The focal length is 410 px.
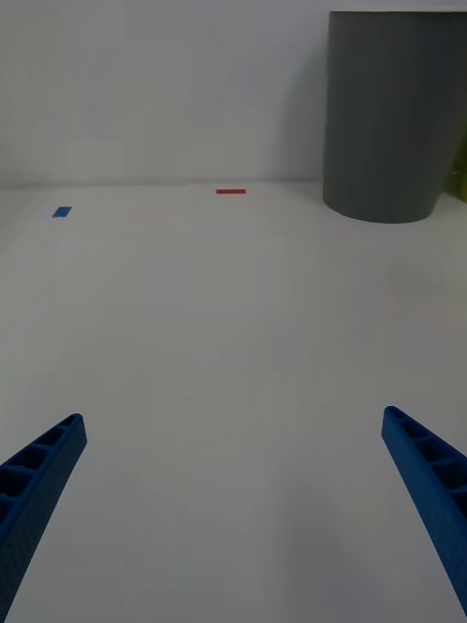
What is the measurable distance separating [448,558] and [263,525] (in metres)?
0.138

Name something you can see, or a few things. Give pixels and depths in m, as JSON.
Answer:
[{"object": "gray bin", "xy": [398, 116], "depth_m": 0.441}]

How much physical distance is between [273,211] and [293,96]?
179mm

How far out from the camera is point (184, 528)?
21.3 cm

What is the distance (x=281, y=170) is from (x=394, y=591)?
576 millimetres

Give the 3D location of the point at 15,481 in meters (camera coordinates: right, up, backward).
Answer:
(-0.058, -0.045, -0.108)

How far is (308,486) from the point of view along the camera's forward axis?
23.1cm

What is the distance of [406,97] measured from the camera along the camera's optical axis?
1.399 ft

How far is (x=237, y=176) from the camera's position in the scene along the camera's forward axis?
64.1 centimetres

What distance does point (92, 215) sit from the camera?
54.6 cm

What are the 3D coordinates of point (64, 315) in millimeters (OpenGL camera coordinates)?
(-153, -3, -365)

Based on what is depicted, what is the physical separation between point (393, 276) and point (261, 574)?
1.037 feet

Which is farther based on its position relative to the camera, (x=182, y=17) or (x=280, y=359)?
(x=182, y=17)

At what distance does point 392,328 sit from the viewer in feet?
1.140

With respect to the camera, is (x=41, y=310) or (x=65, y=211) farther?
(x=65, y=211)

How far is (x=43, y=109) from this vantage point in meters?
0.567

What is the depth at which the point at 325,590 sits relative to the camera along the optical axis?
0.189 metres

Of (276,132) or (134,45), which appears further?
(276,132)
